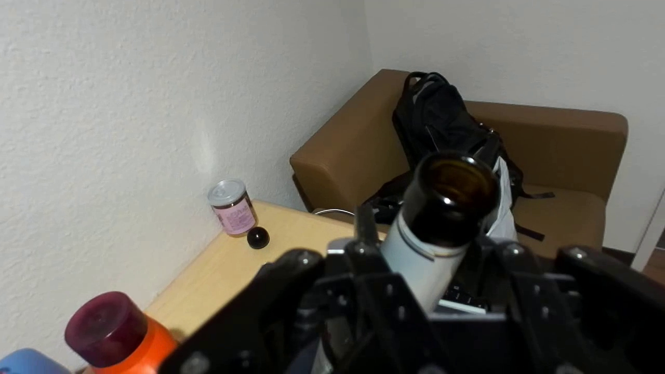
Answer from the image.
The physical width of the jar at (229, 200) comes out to 8.0 centimeters.
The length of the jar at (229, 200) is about 13.1 centimeters.
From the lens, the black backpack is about 107.9 centimeters away.
